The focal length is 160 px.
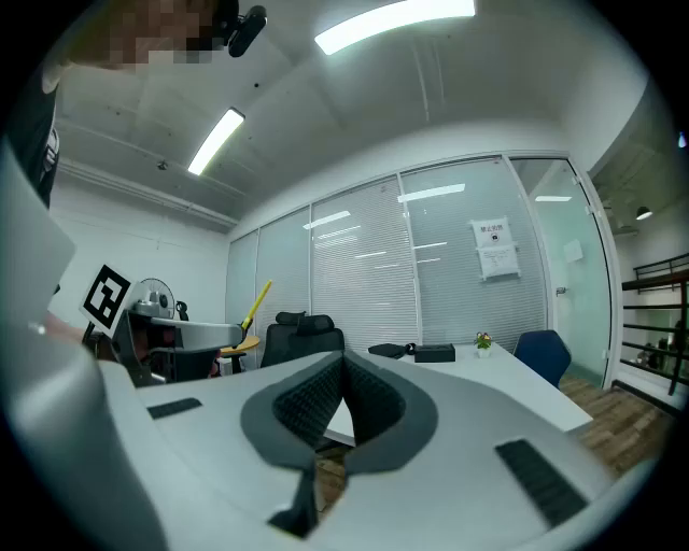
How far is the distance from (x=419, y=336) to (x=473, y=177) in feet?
4.718

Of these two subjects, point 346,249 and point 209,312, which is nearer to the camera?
point 346,249

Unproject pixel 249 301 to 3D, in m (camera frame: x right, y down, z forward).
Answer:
(-1.421, 0.427, 2.202)

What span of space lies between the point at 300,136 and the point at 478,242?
2.708 m

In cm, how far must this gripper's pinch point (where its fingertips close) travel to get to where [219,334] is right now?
13.3

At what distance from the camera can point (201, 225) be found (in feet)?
7.919

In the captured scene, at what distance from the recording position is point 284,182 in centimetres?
221.7

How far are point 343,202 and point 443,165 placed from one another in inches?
41.51

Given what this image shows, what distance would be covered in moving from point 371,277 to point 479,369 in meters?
1.015

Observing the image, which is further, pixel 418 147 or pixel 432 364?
pixel 418 147

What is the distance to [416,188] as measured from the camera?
131.1cm

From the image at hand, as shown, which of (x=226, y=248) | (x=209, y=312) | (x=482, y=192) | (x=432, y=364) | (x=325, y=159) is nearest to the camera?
(x=432, y=364)

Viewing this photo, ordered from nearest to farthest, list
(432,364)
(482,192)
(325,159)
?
(432,364) < (482,192) < (325,159)

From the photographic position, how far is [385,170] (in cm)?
146.1

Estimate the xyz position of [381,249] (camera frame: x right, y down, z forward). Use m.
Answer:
(0.327, -0.212, 1.389)

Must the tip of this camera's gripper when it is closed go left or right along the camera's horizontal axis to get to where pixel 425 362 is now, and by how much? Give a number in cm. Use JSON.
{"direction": "right", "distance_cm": 48.6}

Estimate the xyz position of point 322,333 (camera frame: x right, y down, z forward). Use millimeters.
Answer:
(-192, 525, 1366)

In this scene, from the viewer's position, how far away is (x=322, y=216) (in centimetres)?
175.8

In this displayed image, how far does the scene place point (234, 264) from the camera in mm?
2601

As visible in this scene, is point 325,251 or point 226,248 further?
point 226,248

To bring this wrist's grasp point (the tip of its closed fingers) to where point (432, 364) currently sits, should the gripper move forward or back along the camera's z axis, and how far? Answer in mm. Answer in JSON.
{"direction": "forward", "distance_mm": 678}

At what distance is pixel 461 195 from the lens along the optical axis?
1.115 metres

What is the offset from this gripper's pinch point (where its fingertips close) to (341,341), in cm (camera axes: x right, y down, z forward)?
(-1.5, 54.8, 125.3)

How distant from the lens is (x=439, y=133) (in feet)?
4.011

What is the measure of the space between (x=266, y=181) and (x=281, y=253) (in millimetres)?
1601

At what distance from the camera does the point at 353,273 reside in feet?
4.864

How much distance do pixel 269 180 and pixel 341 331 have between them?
8.914 ft
